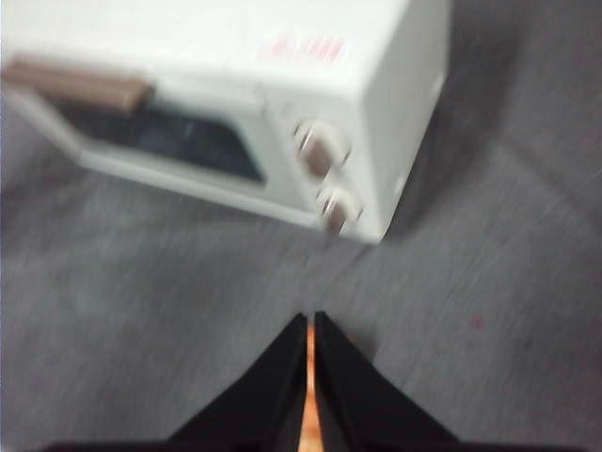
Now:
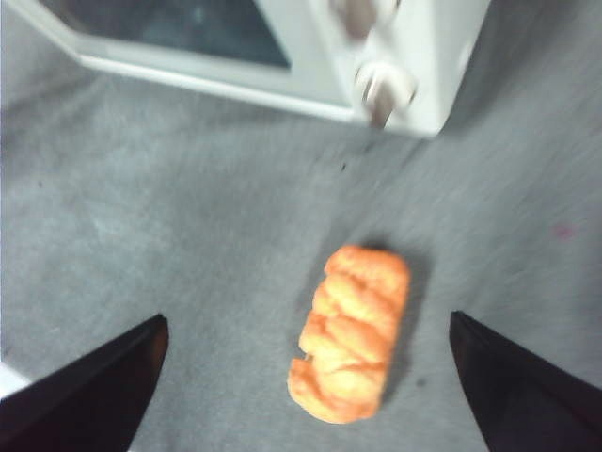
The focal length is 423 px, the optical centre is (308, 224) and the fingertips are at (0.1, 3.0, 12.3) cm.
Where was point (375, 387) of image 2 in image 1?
out of view
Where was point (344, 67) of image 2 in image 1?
[308, 188]
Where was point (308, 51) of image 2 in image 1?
[280, 174]
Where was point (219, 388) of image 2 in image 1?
out of view
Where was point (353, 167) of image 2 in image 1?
[313, 261]
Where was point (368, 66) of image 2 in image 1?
[326, 189]
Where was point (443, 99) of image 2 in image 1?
[383, 216]
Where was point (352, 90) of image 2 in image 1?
[314, 205]
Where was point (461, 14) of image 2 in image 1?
[395, 159]
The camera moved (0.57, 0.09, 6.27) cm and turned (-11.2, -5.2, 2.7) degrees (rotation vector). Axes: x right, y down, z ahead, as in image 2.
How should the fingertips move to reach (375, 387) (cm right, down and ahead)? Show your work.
Match in image 1: out of view, so can't triangulate
Depth ~ 24.8 cm
Right of the camera = (x - centre x) * depth / focal length = (375 - 308) * 24.8 / 423 = 3.9 cm
Down from the camera = (y - centre y) * depth / focal length = (387 - 224) * 24.8 / 423 = 9.6 cm
Offset = (right, down, depth) - fingertips = (3.9, 9.6, 24.8) - (0.1, 3.0, 12.3) = (3.8, 6.6, 12.5) cm
Between the fingers? no
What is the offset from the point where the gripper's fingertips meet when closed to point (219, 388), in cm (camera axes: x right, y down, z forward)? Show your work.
Match in image 1: out of view, so can't triangulate
Depth ~ 30.7 cm
Right of the camera = (x - centre x) * depth / focal length = (219 - 308) * 30.7 / 423 = -6.5 cm
Down from the camera = (y - centre y) * depth / focal length = (388 - 224) * 30.7 / 423 = 11.9 cm
Offset = (right, down, depth) - fingertips = (-6.5, 11.9, 30.7) - (0.1, 3.0, 12.3) = (-6.6, 8.9, 18.4) cm
Between the fingers? no
